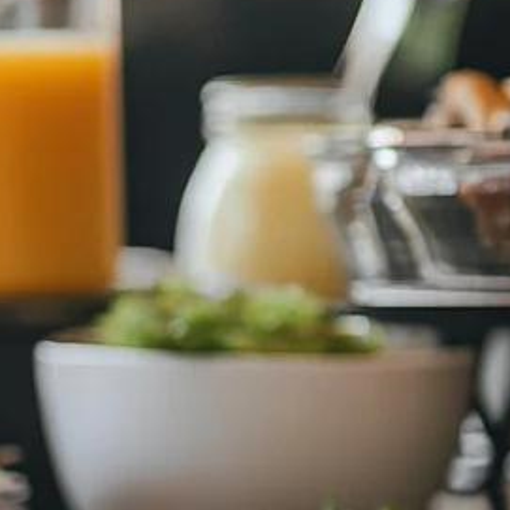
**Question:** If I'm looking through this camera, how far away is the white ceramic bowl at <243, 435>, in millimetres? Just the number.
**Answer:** 1504

